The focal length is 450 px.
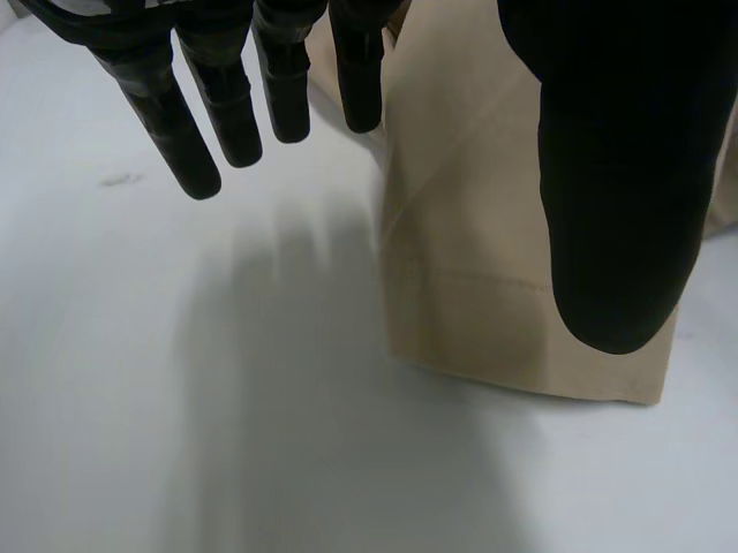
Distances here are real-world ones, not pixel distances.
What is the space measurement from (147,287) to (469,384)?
0.155 m

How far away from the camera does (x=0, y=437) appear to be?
0.179 m

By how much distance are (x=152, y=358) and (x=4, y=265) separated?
11.5cm

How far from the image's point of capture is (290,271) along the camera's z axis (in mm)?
213

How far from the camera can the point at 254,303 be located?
20.3cm

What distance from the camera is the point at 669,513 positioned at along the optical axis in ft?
0.481

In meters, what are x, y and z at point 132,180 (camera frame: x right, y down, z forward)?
(-0.148, -0.062, 0.279)

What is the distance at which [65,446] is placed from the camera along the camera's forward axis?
0.575ft

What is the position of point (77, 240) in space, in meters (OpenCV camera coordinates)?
(-0.159, -0.022, 0.244)

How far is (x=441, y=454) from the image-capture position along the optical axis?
0.163 meters

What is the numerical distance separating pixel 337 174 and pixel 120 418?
161mm

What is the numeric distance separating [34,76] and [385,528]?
52.7 cm

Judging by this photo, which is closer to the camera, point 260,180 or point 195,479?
point 195,479

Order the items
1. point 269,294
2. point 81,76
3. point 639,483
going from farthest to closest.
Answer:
point 81,76
point 269,294
point 639,483

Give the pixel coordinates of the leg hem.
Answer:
(484,312)

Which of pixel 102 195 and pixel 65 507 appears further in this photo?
pixel 102 195

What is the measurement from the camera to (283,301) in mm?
203

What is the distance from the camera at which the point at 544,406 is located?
0.559ft
